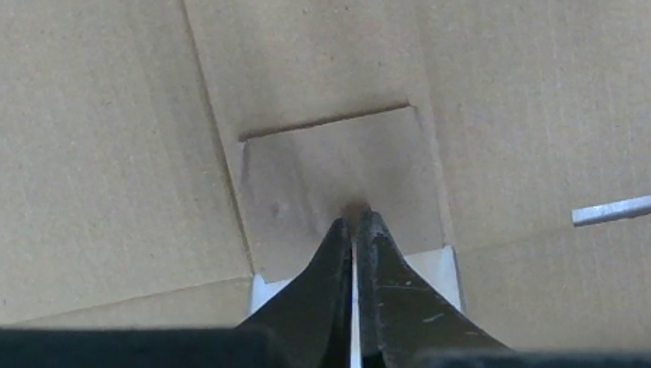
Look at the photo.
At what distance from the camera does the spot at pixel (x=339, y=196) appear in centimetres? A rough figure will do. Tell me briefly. Depth: 15 centimetres.
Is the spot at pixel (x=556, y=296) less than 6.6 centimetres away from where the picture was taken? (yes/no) No
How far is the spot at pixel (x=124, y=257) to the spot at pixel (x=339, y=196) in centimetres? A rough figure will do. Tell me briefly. They're about 6 centimetres apart.
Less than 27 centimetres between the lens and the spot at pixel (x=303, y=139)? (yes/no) Yes
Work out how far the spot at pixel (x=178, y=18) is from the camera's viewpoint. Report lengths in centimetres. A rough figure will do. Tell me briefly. That's 14 centimetres.
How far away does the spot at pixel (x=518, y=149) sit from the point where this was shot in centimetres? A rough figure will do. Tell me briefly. About 15 centimetres from the camera.
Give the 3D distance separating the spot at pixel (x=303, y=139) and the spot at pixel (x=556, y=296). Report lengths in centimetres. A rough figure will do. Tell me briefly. Somewhere around 8 centimetres.
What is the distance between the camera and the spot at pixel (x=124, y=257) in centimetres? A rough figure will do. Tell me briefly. 16 centimetres or so.
